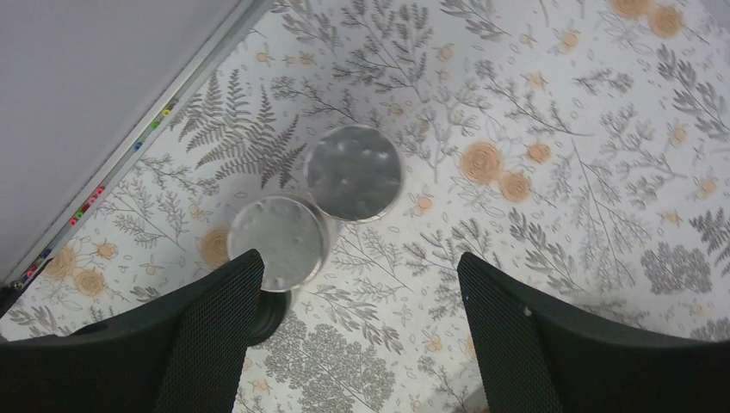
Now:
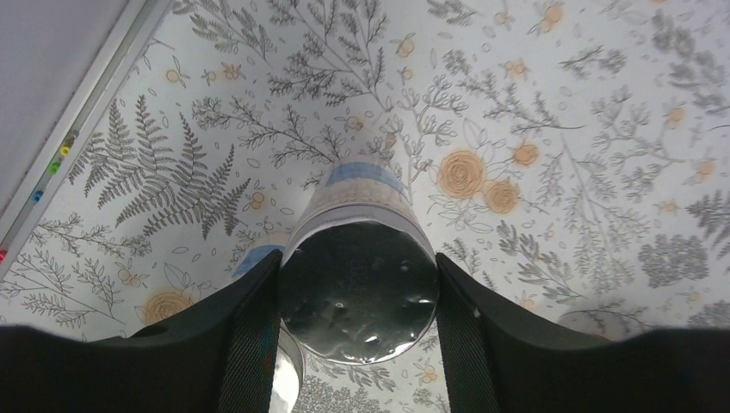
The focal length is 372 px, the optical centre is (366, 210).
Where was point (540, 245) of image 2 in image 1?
[547, 236]
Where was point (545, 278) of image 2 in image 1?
[550, 267]
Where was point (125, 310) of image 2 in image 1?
[188, 239]
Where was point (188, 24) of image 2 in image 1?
[280, 20]
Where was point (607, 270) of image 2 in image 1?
[610, 269]
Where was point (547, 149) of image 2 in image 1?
[558, 150]
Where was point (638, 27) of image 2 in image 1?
[644, 57]
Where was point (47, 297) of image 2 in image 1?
[133, 219]
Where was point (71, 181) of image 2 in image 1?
[171, 128]
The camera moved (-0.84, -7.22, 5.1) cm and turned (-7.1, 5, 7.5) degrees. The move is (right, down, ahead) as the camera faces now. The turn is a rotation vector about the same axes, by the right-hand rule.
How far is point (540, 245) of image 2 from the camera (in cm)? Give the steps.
In image 1: (547, 236)
Lens distortion: small
With the camera's turn undone = (547, 236) rotated by (7.1, -5, -7.5) degrees = (508, 169)
Parallax in y = 169 - 245 = -76 px
Pixels from centre = 169 - 210 = -41 px
Depth = (focal length * move down - pixels from centre * move ahead) / parallax = (372 * (-7.22) - (-41) * 5.1) / (-76) = (-2685.84 - (-209.1)) / (-76) = -2476.74 / (-76) = 32.6 cm
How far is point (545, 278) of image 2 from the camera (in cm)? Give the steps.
In image 1: (550, 267)
Lens distortion: small
With the camera's turn undone = (550, 267) rotated by (7.1, -5, -7.5) degrees = (513, 198)
Parallax in y = 198 - 278 = -80 px
Pixels from centre = 198 - 210 = -12 px
Depth = (focal length * move down - pixels from centre * move ahead) / parallax = (372 * (-7.22) - (-12) * 5.1) / (-80) = (-2685.84 - (-61.2)) / (-80) = -2624.64 / (-80) = 32.8 cm
